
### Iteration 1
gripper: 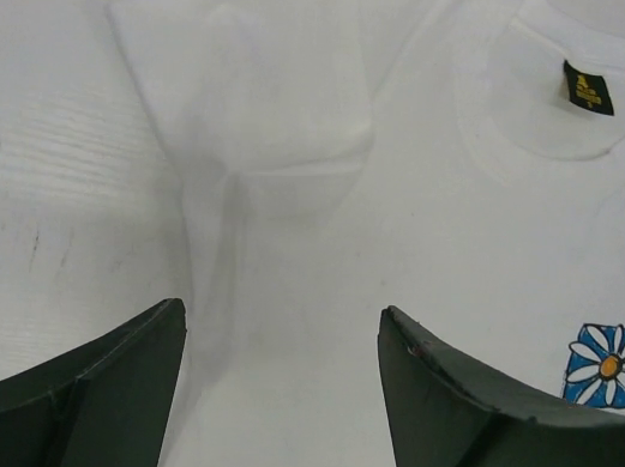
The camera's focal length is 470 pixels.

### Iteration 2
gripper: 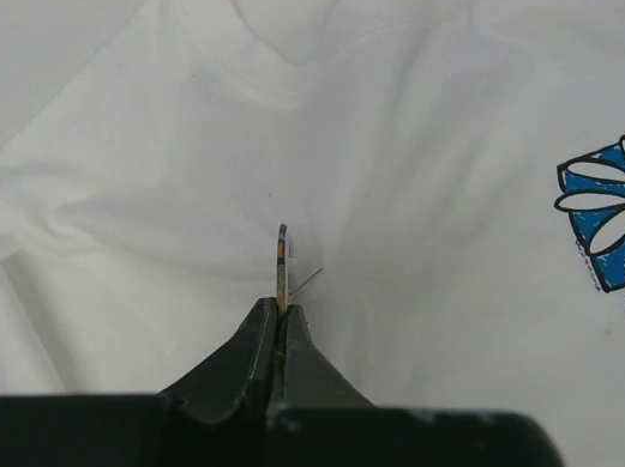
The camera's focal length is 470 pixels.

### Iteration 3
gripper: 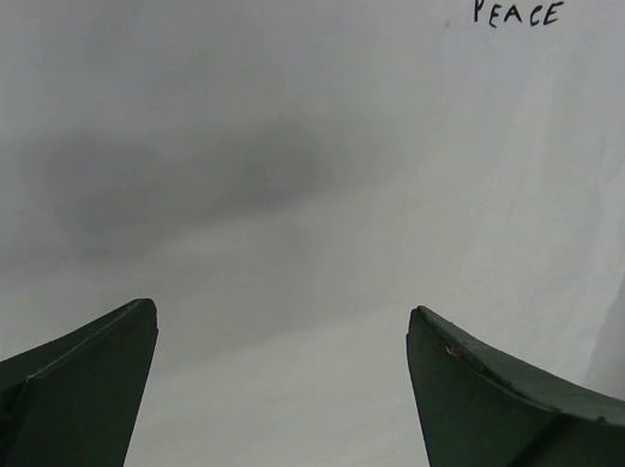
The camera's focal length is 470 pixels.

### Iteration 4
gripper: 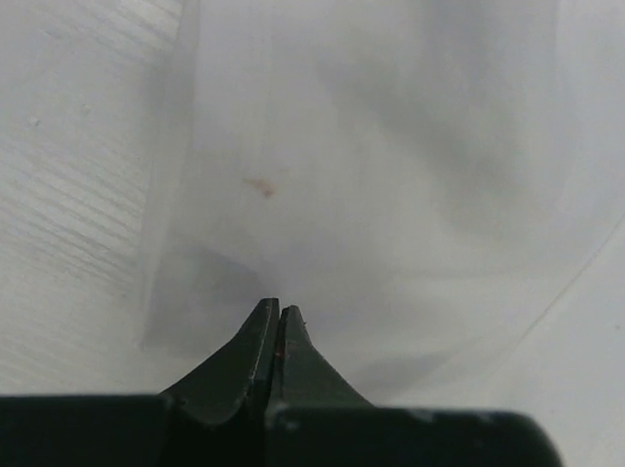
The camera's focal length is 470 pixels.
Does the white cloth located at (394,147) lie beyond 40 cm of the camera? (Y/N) N
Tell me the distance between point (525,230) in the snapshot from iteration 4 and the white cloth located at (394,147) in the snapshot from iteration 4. 6 cm
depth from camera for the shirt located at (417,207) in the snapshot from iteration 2 23 cm
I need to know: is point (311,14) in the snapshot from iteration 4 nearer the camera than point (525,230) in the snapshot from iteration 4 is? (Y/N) Y
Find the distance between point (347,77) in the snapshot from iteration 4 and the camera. 14 cm
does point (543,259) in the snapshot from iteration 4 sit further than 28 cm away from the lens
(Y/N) N
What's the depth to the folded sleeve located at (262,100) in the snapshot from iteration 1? 26 cm
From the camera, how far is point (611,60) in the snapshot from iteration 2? 23 cm
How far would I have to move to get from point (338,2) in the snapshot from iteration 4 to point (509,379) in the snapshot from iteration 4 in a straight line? 15 cm
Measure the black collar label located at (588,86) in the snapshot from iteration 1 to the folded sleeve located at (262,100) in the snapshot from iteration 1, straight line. 23 cm
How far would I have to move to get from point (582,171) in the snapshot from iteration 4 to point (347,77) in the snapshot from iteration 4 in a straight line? 9 cm
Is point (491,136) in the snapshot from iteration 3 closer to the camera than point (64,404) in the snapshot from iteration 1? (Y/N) N
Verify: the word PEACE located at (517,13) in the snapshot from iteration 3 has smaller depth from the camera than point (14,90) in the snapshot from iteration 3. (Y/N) N
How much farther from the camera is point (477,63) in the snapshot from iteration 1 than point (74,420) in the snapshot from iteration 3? 21 cm
